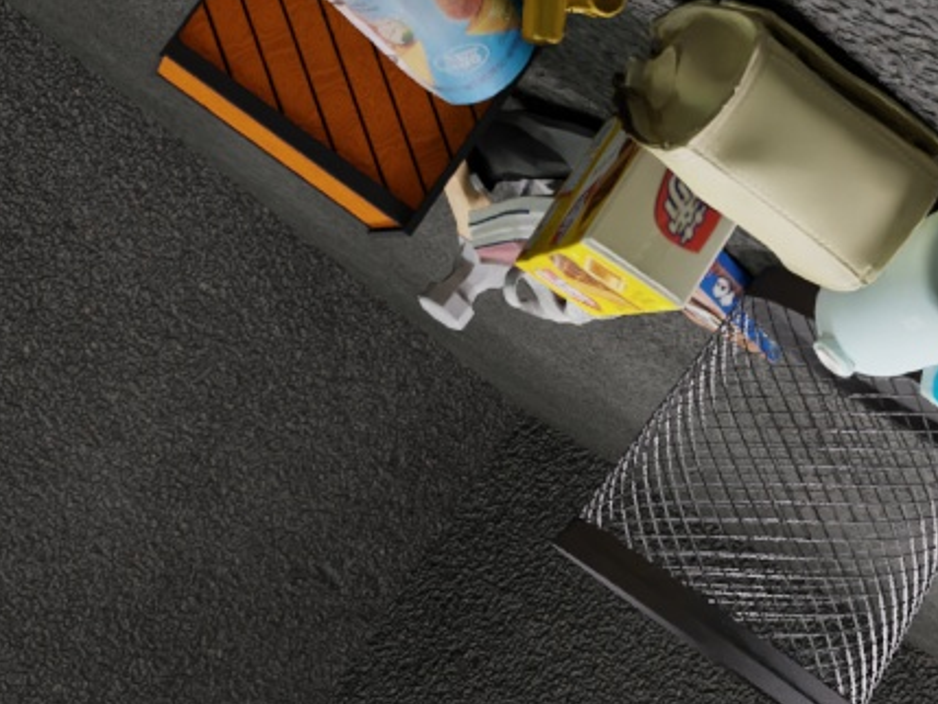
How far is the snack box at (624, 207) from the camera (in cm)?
109.5
